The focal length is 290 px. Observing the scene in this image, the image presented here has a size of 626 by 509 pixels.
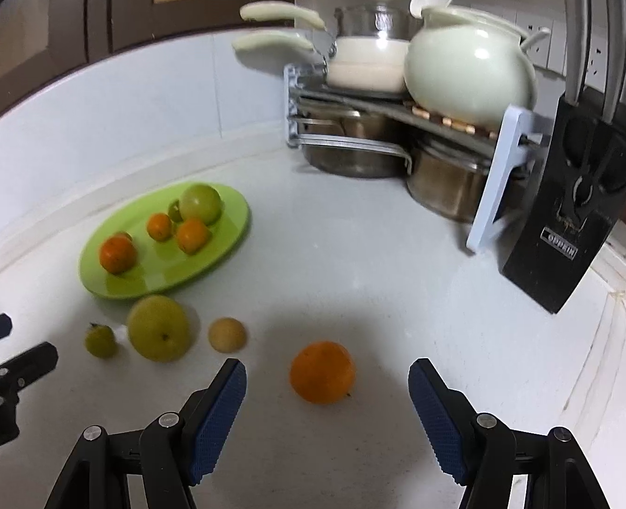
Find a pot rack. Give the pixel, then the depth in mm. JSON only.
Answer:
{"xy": [432, 123], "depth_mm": 258}

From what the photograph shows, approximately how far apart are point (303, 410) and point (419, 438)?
3.13 inches

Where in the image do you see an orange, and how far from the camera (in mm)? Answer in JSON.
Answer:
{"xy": [322, 372], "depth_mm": 156}

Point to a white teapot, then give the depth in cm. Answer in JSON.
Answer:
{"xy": [468, 60], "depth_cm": 19.7}

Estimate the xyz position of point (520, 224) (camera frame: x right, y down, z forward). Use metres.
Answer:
(0.302, -0.052, 0.339)

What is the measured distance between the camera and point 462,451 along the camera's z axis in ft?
0.181

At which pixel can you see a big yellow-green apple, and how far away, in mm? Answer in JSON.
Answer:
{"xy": [159, 328], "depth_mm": 174}

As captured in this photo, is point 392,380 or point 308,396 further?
point 392,380

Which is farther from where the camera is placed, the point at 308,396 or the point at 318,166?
the point at 318,166

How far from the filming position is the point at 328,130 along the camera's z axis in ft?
1.274

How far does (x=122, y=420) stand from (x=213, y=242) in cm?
19.4

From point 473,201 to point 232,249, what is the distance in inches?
11.68

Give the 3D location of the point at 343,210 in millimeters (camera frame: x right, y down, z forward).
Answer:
(38, -56, 359)

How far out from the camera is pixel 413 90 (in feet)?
0.903

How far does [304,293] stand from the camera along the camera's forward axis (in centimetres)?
25.0

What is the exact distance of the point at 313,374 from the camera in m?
0.157

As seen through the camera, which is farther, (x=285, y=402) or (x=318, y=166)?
(x=318, y=166)

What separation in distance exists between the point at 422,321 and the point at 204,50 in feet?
1.657

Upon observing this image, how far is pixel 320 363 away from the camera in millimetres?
159

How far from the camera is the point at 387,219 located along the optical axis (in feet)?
1.128

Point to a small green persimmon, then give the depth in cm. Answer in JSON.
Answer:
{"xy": [100, 341], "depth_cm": 18.2}

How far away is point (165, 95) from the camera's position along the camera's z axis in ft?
1.241

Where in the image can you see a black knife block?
(575, 215)
